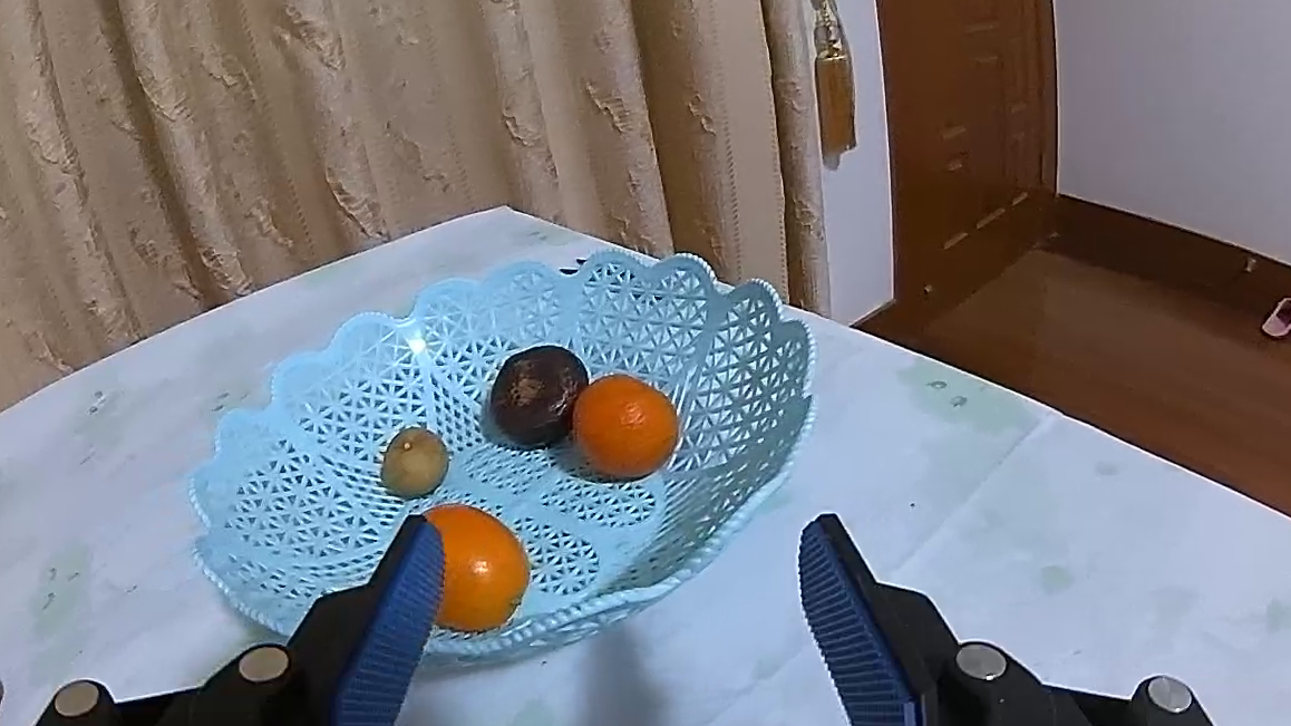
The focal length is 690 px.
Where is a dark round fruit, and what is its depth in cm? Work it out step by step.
Position in the image: (533, 396)
Edges: (518, 444), (554, 346)
Apparent span = sqrt((554 - 518)^2 + (444 - 346)^2) = 104 px
Actual span: about 4.3 cm
Depth = focal length * actual span / apparent span = 690 * 4.3 / 104 = 28.5 cm
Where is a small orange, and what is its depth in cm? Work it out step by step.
Position in the image: (625, 426)
Edges: (573, 427), (678, 427)
Apparent span = 678 - 573 = 105 px
Actual span: about 3.7 cm
Depth = focal length * actual span / apparent span = 690 * 3.7 / 105 = 24.3 cm
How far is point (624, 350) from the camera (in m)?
0.296
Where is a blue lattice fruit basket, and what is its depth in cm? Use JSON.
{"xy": [298, 512], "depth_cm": 23.1}
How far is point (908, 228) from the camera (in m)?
1.509
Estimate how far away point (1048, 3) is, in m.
1.661
